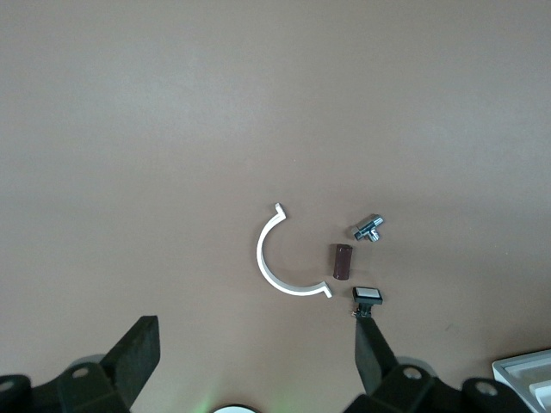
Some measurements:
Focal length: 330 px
nearer of the surface at (161, 265) and the surface at (467, 91)	the surface at (467, 91)
estimated depth of the surface at (399, 160)	58.9 centimetres
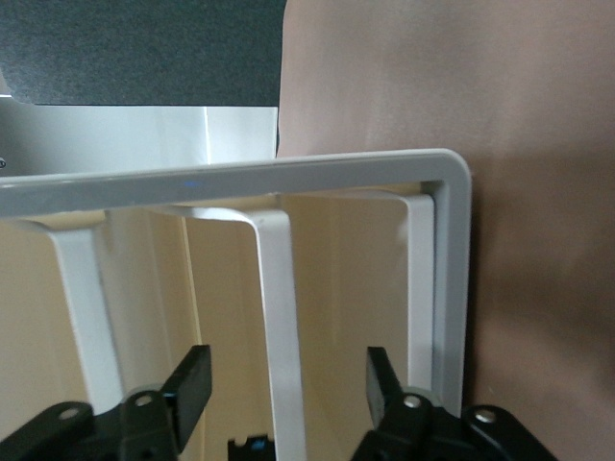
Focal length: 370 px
nearer of the surface at (511, 36) and the surface at (133, 246)	the surface at (511, 36)
estimated depth of the surface at (297, 181)	13.7 centimetres
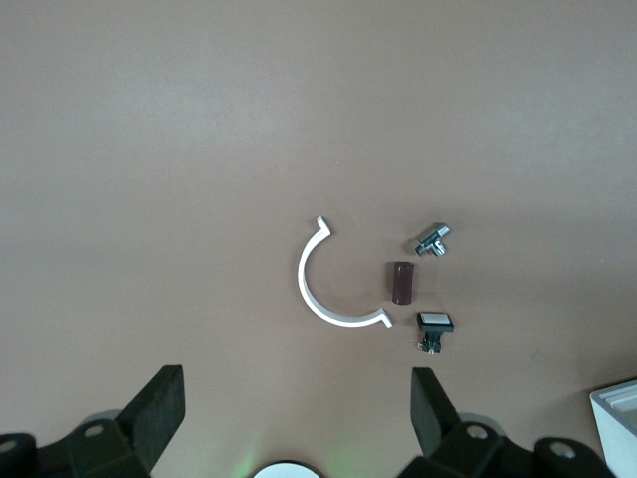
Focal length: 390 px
nearer of the surface at (280, 427) and the surface at (331, 136)	the surface at (331, 136)
estimated depth of the surface at (385, 175)	56.6 centimetres
